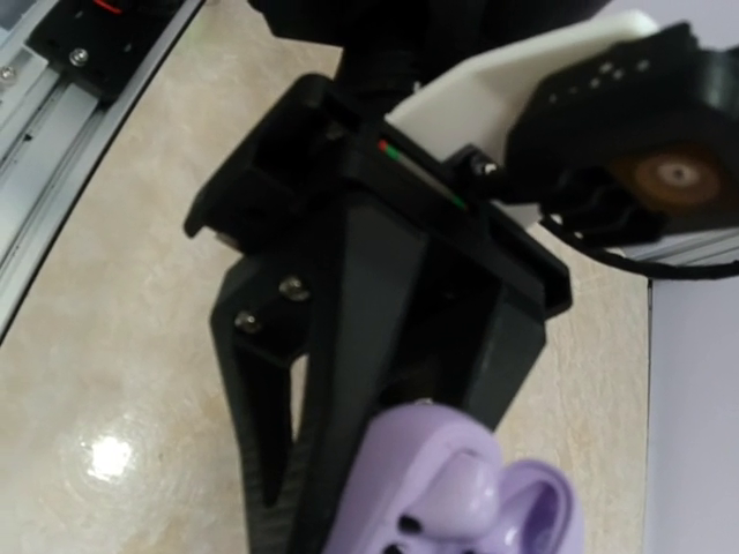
<question>How much is the distance from point (465, 233) to the case at (445, 496)? Tell me briefly.</question>
<answer>The estimated distance from the case at (445, 496) to point (465, 233) is 2.5 inches.</answer>
